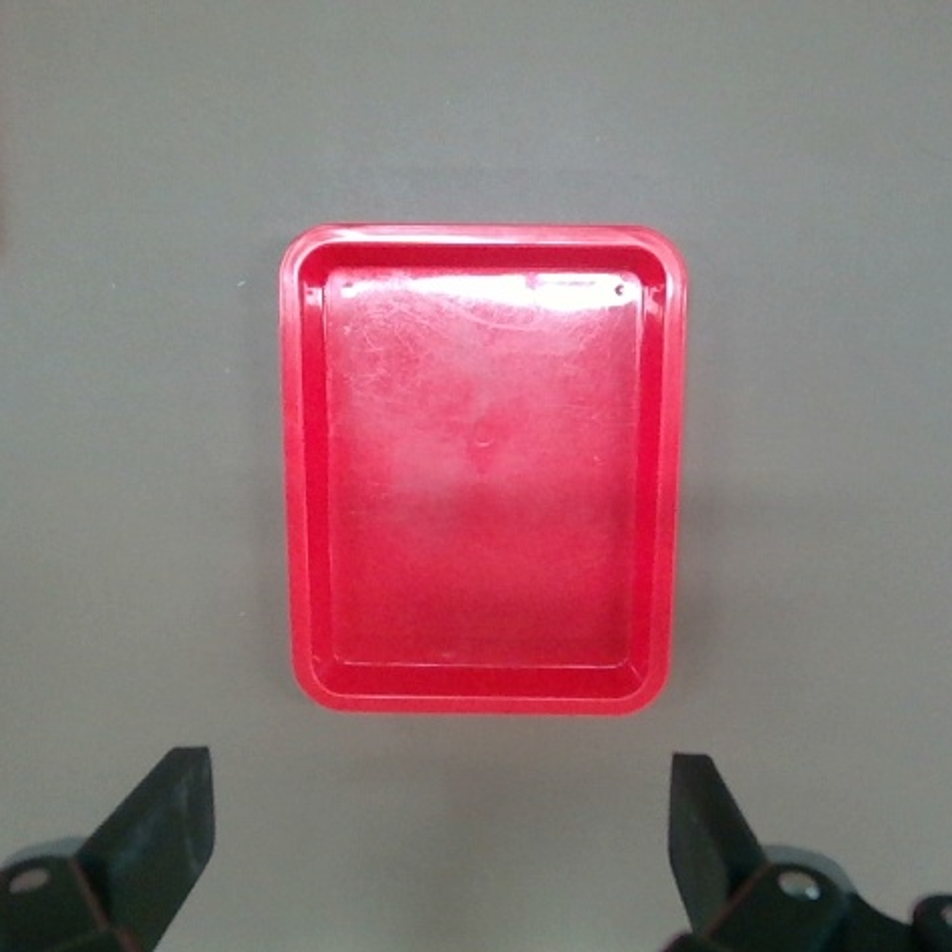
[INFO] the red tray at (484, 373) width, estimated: 26.3cm.
